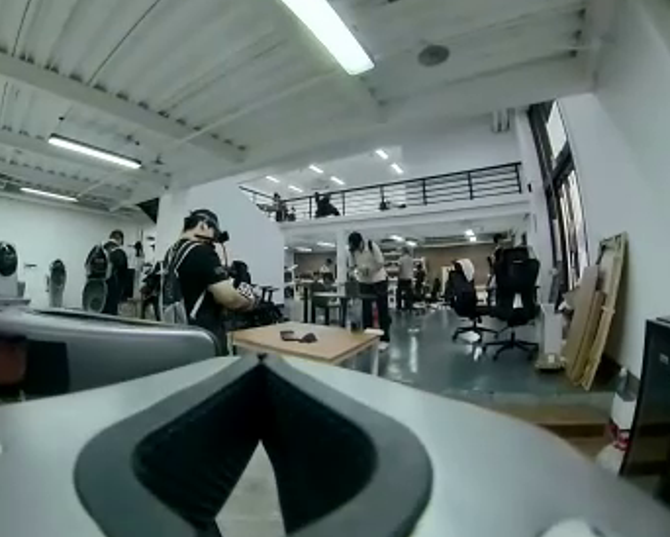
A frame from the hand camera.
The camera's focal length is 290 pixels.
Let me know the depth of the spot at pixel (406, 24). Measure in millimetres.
1607
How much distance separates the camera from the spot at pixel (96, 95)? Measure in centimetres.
181.4
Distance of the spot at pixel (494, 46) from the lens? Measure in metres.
1.802
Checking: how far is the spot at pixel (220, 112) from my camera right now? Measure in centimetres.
257.3
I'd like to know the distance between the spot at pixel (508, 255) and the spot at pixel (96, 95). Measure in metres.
4.593
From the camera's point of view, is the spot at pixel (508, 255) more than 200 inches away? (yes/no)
no
